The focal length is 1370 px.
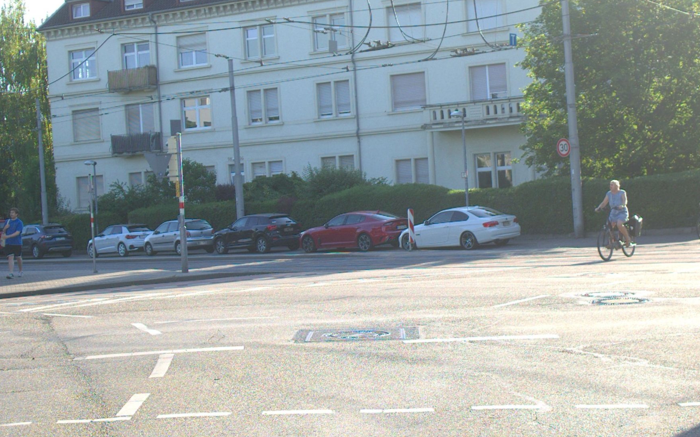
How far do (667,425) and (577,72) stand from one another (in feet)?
136

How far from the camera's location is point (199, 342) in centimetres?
1406

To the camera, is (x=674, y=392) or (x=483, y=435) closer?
(x=483, y=435)

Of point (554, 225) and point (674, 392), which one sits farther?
point (554, 225)

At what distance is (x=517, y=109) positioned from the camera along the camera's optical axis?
65895 millimetres

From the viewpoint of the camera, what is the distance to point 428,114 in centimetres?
7014

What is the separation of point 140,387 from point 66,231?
5607 centimetres

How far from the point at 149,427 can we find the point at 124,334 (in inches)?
248

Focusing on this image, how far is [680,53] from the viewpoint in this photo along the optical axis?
48511 mm

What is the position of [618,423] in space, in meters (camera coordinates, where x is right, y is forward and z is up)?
(1.75, 8.98, -1.33)

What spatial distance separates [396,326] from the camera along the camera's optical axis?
49.1 ft

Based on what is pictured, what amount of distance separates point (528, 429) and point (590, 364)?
3071mm

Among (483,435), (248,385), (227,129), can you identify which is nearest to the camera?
(483,435)

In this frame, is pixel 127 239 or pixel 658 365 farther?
pixel 127 239

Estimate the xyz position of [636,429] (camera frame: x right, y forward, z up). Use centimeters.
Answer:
(178, 855, -130)

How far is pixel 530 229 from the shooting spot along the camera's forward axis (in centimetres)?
4502

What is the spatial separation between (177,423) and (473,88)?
60648mm

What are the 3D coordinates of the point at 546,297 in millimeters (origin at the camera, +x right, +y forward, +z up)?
(2499, 17545, -1004)

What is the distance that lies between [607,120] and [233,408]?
131 ft

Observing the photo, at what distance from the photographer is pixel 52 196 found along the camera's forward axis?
76.2m

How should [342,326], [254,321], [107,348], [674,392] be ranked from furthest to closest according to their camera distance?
[254,321] > [342,326] > [107,348] > [674,392]

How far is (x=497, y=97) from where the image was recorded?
225 feet

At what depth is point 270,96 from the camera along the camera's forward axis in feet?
246
